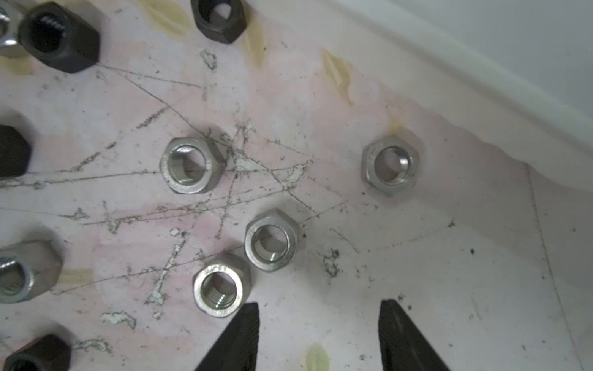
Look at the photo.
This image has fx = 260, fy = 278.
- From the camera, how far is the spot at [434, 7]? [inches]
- That's 4.5 in.
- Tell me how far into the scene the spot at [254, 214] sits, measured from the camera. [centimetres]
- Close to 12.9 cm.
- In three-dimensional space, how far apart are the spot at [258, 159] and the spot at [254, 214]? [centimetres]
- Around 2.5 cm, point to point.
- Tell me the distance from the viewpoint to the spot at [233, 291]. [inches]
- 5.1 in or so.
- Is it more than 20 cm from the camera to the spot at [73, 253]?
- No.
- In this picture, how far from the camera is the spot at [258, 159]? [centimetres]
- It's about 12.7 cm away.
